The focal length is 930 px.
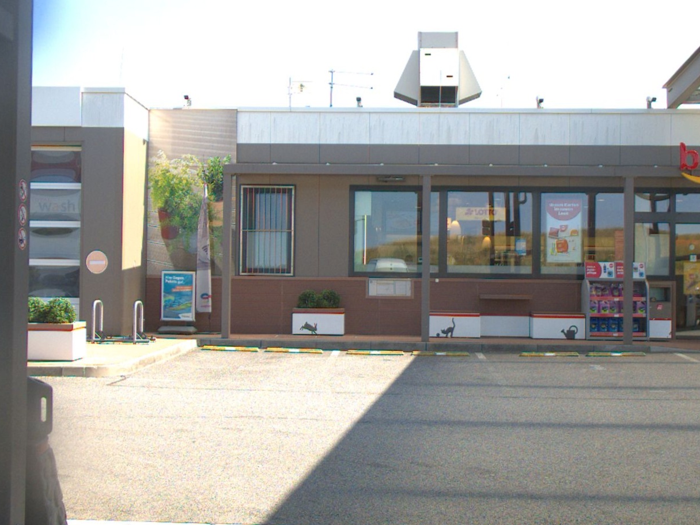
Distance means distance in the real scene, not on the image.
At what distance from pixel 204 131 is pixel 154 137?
103 centimetres

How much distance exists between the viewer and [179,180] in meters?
18.8

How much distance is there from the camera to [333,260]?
18679 mm

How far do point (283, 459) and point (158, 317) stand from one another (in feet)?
38.3

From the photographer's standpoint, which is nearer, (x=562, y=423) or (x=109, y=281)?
(x=562, y=423)

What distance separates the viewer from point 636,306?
59.5ft

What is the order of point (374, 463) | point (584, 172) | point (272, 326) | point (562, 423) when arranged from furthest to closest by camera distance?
1. point (272, 326)
2. point (584, 172)
3. point (562, 423)
4. point (374, 463)

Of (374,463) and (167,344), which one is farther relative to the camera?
(167,344)

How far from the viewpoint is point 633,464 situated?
7.36m

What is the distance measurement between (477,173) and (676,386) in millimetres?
6036

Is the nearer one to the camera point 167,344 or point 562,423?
point 562,423

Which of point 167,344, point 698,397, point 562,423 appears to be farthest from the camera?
point 167,344

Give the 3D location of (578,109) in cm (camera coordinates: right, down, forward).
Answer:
(456, -290, 1854)

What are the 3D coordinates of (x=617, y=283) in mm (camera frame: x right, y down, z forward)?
(5241, 392, 18234)

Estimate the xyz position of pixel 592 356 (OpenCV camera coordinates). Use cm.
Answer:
(411, 151, 1572)

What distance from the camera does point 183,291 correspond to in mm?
18227

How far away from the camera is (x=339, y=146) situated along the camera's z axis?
61.4ft

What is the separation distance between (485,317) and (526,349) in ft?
5.98

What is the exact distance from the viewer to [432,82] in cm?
2071

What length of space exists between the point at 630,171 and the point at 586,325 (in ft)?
9.74

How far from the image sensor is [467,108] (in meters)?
18.6

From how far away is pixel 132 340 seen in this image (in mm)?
15524

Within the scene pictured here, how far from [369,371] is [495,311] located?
18.4ft
